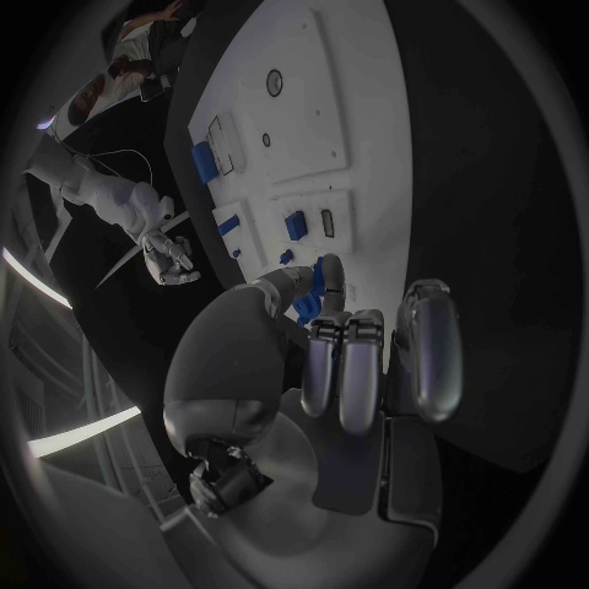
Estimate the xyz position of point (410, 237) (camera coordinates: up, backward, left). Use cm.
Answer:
(3.9, -11.7, -9.5)

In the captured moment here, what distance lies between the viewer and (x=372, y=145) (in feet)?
0.322

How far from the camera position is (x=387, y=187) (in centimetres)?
10.8

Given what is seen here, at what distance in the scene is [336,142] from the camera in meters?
0.108

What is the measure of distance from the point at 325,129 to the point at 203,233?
58.9cm

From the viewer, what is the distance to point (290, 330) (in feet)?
1.344

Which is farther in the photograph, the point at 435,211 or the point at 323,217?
the point at 323,217

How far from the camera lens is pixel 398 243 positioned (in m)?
0.126

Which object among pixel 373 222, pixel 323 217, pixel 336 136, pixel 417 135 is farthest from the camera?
pixel 323 217

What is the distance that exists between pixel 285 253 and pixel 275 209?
5.3 cm

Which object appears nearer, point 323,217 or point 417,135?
point 417,135

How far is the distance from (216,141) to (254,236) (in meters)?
0.137

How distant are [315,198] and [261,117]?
0.307 ft

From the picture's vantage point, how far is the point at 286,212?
0.621 feet

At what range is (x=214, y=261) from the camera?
0.634m

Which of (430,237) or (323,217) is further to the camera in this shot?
(323,217)

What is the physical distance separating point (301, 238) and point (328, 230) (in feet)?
0.141

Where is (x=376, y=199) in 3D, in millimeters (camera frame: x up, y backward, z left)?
(64, -120, -66)

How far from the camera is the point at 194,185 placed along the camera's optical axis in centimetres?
39.3

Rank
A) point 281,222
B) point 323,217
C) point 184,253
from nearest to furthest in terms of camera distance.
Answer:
point 323,217 < point 281,222 < point 184,253

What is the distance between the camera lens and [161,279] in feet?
1.025

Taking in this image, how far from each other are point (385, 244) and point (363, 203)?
3.6cm

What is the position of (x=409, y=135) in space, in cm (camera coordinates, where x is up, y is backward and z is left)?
(8.6, -7.7, -7.6)
